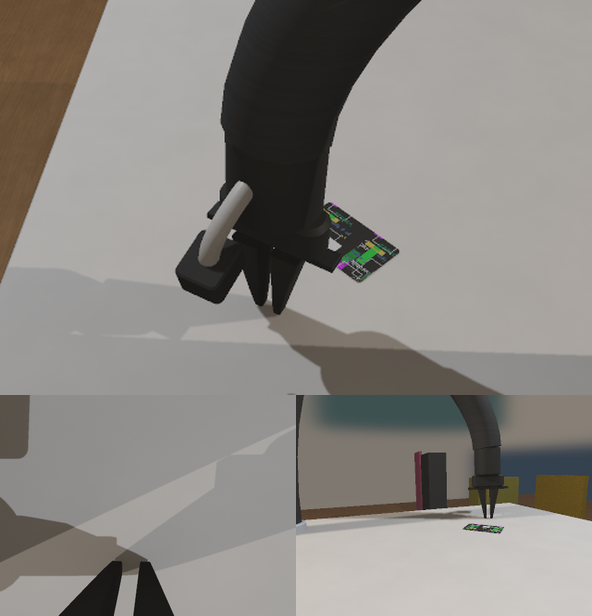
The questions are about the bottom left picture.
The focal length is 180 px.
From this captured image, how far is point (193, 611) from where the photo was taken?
4.66 inches

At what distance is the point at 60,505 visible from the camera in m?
0.098

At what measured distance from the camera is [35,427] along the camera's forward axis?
8.8 centimetres

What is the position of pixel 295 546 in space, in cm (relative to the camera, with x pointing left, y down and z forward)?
(-8.8, 2.5, 10.8)

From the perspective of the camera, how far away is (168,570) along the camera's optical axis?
11.0 centimetres

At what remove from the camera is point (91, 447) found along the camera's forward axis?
0.299 feet

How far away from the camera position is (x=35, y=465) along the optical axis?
0.093 metres

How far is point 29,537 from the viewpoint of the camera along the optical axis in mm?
103

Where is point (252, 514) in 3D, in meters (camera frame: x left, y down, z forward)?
(-0.059, 0.005, 0.102)

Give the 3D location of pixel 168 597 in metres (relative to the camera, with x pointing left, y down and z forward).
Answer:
(-0.013, 0.059, 0.115)

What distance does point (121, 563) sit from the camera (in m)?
0.106

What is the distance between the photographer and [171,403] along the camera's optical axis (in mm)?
87
